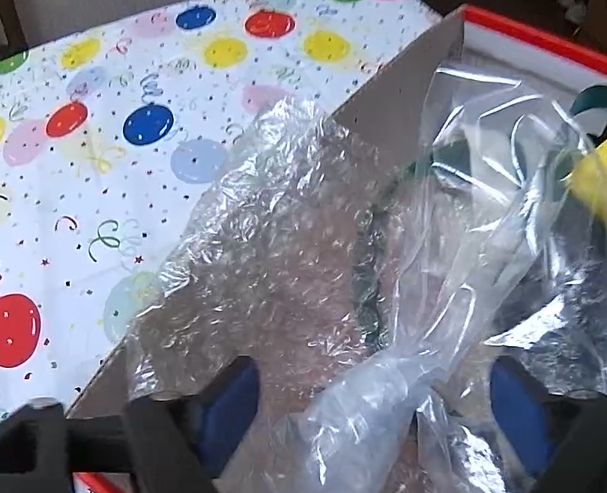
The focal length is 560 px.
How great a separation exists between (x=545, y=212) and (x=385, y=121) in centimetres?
12.3

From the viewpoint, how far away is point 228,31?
1.528ft

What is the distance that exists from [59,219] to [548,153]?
301 millimetres

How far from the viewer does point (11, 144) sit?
39.6cm

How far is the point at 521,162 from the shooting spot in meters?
0.149

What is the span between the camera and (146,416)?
0.093m

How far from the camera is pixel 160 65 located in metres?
0.440

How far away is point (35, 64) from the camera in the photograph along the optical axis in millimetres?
465

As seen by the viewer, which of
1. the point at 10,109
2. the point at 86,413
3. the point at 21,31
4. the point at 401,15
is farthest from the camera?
the point at 21,31

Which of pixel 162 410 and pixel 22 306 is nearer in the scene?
pixel 162 410

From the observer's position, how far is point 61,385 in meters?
0.272

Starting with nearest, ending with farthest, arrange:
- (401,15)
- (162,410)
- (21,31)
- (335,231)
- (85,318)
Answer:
(162,410), (335,231), (85,318), (401,15), (21,31)

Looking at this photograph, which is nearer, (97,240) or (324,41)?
(97,240)

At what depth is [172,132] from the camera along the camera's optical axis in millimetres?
387

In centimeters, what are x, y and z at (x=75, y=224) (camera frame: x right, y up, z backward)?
(-14.7, 1.3, -34.0)

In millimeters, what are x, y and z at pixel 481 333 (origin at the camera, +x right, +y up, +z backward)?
(46, -23, -140)

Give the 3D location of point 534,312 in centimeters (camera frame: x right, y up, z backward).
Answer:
(6.2, -1.8, -14.2)

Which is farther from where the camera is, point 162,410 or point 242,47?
point 242,47

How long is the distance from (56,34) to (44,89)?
803mm

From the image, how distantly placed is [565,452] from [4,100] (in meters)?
0.499

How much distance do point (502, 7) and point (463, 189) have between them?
82.95 inches

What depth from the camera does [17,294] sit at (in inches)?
12.18

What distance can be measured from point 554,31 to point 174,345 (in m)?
2.050
